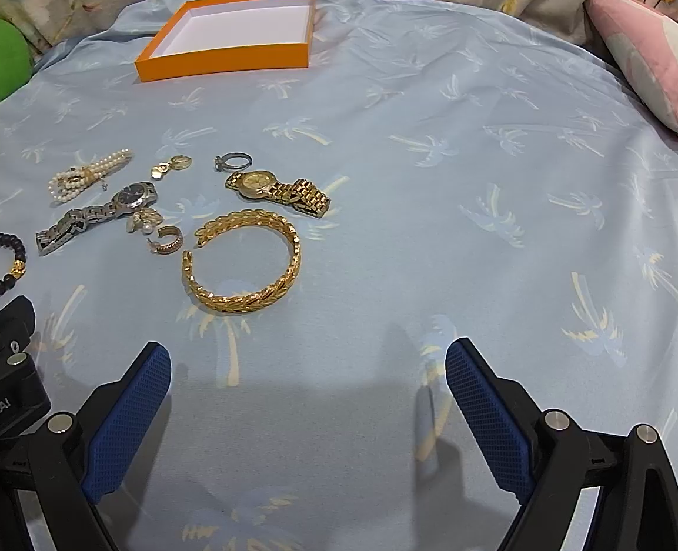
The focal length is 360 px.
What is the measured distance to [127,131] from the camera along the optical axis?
0.853 ft

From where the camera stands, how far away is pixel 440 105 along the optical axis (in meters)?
0.289

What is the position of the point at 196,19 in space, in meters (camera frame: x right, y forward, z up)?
(-0.216, 0.430, 0.396)

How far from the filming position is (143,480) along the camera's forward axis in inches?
4.10

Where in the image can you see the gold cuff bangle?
[243,261]

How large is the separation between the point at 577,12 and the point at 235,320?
2.495 feet

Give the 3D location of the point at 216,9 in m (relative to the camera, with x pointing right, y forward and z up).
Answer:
(-0.184, 0.429, 0.409)

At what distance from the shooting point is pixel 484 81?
1.131ft

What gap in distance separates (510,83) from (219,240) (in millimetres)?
382

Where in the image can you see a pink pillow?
(672, 82)

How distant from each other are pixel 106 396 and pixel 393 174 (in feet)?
0.643

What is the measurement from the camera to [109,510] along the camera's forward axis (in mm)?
93

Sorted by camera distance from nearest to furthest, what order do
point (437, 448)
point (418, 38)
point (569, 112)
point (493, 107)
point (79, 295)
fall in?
point (437, 448), point (79, 295), point (493, 107), point (569, 112), point (418, 38)

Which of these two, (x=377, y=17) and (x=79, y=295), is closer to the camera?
(x=79, y=295)

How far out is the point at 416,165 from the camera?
0.747ft

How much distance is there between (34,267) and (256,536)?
0.621 feet

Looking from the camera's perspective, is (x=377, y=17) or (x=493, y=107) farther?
(x=377, y=17)

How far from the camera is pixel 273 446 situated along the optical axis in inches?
4.68

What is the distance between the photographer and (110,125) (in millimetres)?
271
